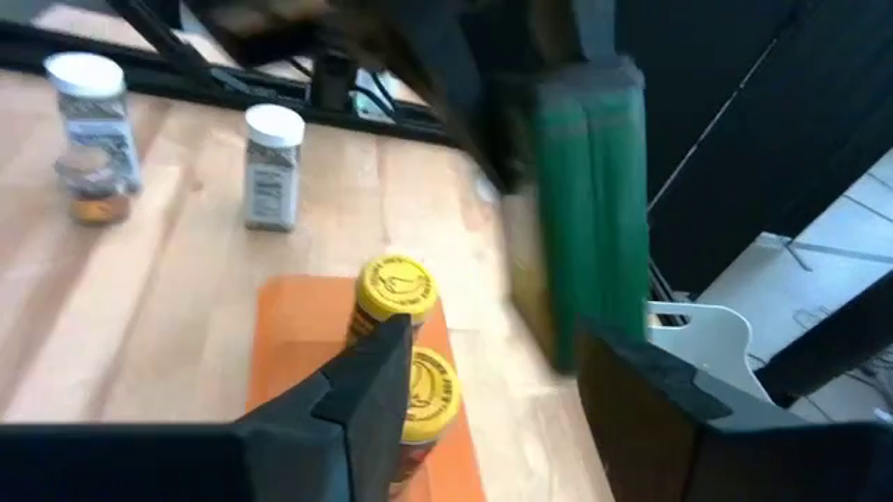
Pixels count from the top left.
teleop here, will the white-lidded spice jar located at column 274, row 123 fit between the pads at 90mm open? Write 1 for yes and 0 for no.
Answer:
1
How long is the white-lidded spice jar located at column 274, row 123 in actual size?
Answer:
110mm
What's the camera depth reading for the orange tray located at column 304, row 304?
Answer:
307mm
Now find how far the white-lidded spice jar located at column 274, row 123 is from the orange tray located at column 304, row 304.
Answer:
157mm
Give me the range from the camera to the white-lidded spice jar located at column 274, row 123.
Answer:
363mm
